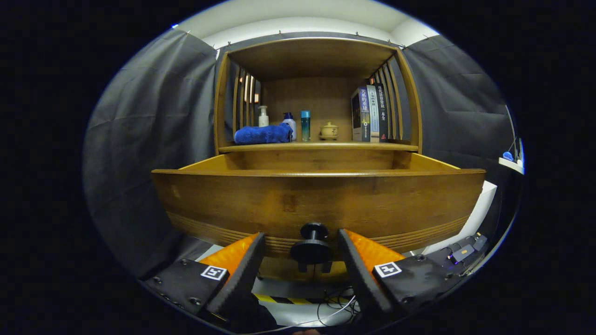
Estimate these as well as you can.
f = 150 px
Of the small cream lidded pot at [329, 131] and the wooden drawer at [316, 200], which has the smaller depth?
wooden drawer
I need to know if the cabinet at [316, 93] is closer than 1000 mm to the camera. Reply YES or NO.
YES
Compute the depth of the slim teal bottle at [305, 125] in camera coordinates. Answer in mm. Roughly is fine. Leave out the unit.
623
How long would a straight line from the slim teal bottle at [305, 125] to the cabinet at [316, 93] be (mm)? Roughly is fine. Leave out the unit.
222
